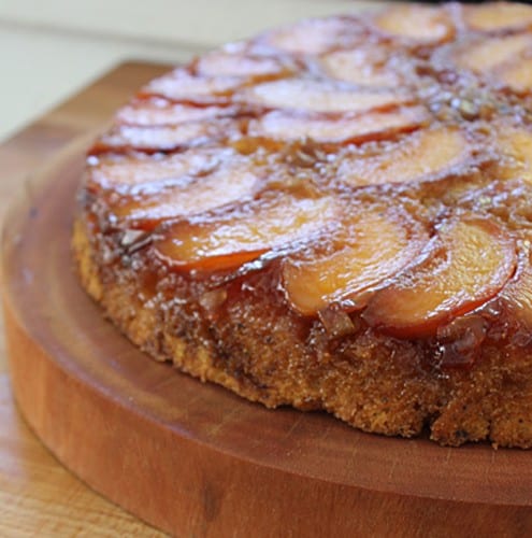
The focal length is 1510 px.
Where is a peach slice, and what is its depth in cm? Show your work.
Position in the image: (243, 232)
Opposite edges: (159, 254), (335, 209)
Size in the image = √((335 - 159)² + (254 - 209)²) = 182 px
Physical size ≈ 6.0 cm
Distance from the camera = focal length × physical size / size in the image = 1510 × 6.0 / 182 = 49.8 cm
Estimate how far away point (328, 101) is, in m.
0.591
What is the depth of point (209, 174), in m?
0.535
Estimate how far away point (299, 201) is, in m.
0.510
